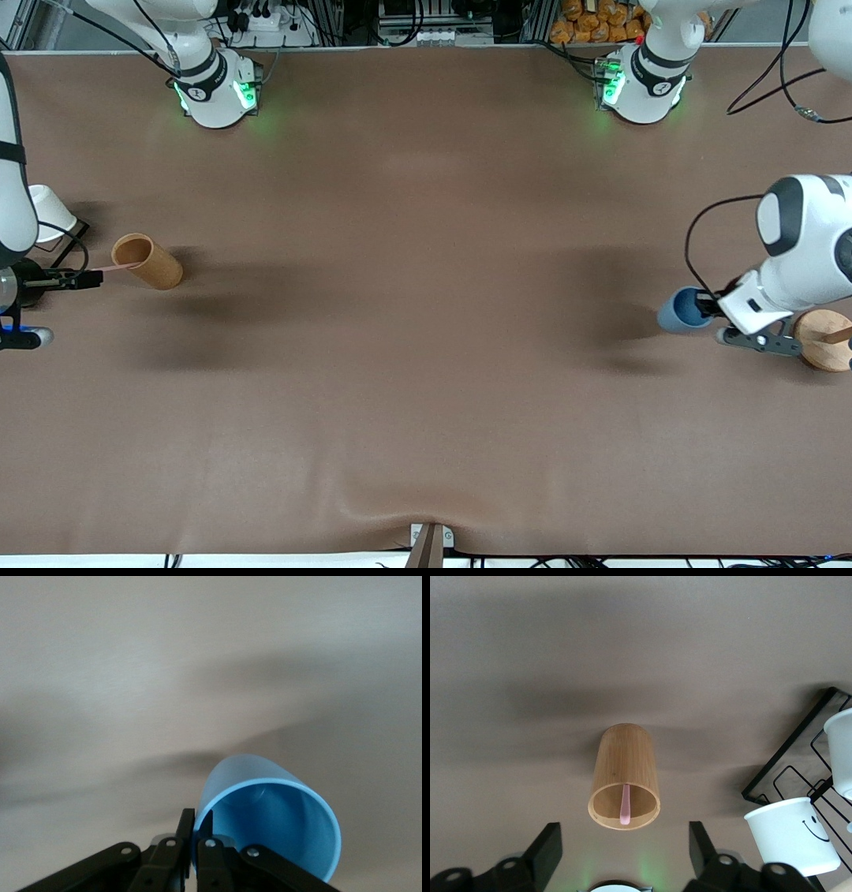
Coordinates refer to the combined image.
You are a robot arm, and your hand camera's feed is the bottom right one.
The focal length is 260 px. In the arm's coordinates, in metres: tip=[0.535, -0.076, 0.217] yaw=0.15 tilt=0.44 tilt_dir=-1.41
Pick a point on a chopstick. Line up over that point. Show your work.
Chopstick: pixel (625, 806)
Where the gripper would land: (631, 694)
Offset right in the picture ≈ -0.007 m
Offset up in the picture ≈ -0.087 m
Picture right, in the arm's axes = (cos(yaw), sin(yaw)) = (cos(0.15), sin(0.15)) = (0.989, 0.149)
Picture up, in the arm's axes = (-sin(yaw), cos(yaw)) = (-0.149, 0.989)
Move = offset right × picture right + offset up × picture up = -0.007 × (0.989, 0.149) + (-0.087) × (-0.149, 0.989) = (0.006, -0.087) m
New position = tip + move = (0.535, -0.076) + (0.006, -0.087) = (0.541, -0.163) m
Length of the move = √(0.006² + (-0.087)²) = 0.087 m
Lined up before the move (within 0.02 m)? 0.087 ≥ 0.02, so no
